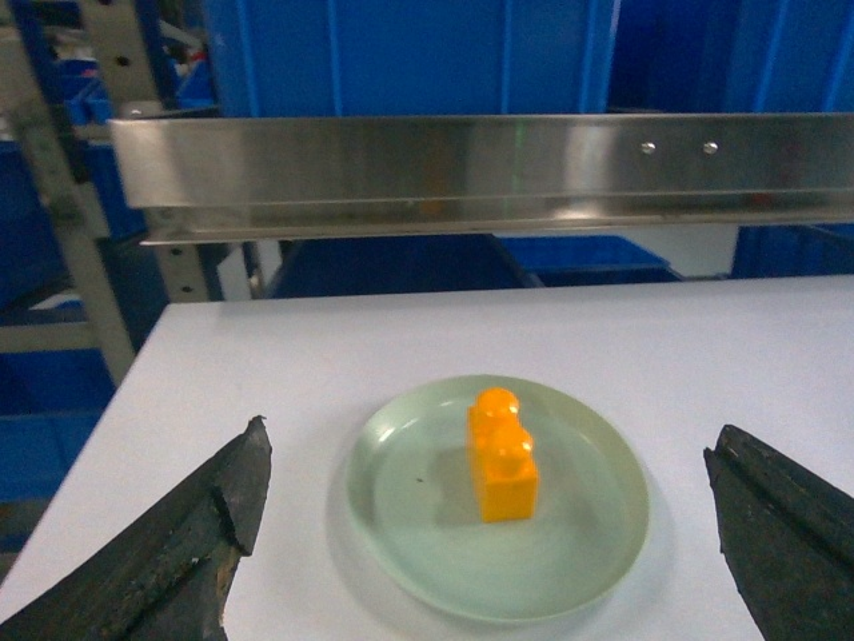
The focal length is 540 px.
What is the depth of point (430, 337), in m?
0.48
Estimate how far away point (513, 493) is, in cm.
30.0
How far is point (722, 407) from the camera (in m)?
0.41
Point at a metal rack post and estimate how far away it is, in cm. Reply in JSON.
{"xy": [60, 202], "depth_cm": 55.5}
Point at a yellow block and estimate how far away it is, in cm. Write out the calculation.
Pixel: (503, 456)
Opposite edges: (490, 387), (512, 519)
Size in pixels = sqrt((512 - 490)**2 + (519 - 387)**2) = 134 px
True size ~ 7.7 cm
Distance from the camera = focal length * true size / size in pixels = 540 * 7.7 / 134 = 31.0 cm
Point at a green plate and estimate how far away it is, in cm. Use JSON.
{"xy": [427, 521], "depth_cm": 31.3}
